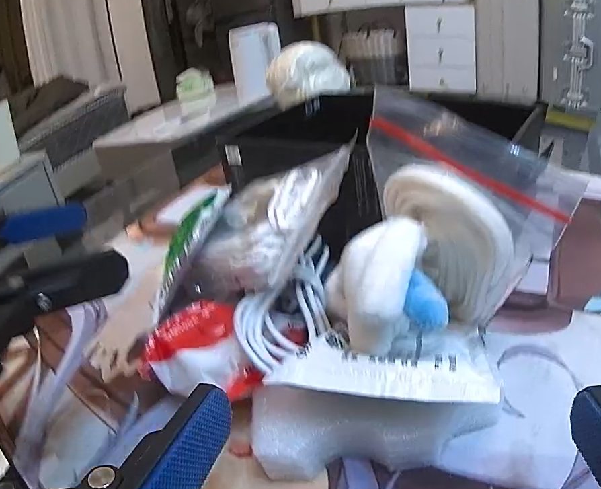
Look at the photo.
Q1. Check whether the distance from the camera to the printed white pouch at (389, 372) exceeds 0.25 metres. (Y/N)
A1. N

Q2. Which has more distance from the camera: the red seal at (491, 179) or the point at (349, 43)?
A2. point at (349, 43)

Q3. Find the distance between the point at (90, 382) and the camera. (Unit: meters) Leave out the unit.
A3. 0.20

